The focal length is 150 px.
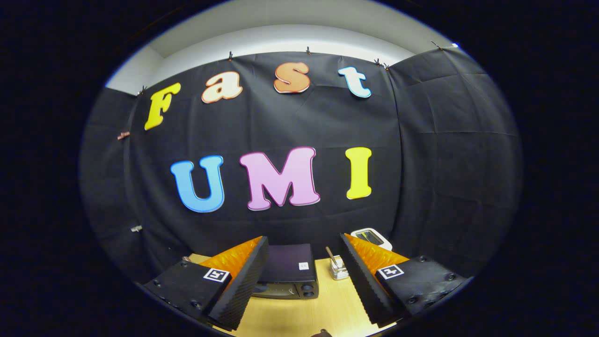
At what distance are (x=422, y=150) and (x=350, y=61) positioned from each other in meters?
0.779

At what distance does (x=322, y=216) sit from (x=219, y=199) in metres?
0.515

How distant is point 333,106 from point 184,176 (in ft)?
2.911

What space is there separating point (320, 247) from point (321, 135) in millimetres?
675

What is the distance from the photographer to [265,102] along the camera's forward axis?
642mm

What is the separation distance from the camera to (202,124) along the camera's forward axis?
0.599 metres

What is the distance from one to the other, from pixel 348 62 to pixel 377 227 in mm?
1213

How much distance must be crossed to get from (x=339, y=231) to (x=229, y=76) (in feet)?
3.787

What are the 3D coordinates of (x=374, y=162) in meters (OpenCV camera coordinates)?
(0.375, -0.047, 0.744)

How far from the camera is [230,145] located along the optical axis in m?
0.635

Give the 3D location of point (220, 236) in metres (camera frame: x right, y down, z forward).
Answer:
(-0.449, 0.407, 0.645)

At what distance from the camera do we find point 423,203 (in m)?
0.638

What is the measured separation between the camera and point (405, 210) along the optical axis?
0.732m

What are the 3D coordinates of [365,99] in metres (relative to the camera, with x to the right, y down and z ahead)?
(0.350, -0.460, 0.717)

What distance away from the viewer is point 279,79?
2.112 feet

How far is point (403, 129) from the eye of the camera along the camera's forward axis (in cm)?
73.2

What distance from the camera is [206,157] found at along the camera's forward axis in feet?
2.024

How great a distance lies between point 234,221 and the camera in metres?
0.653
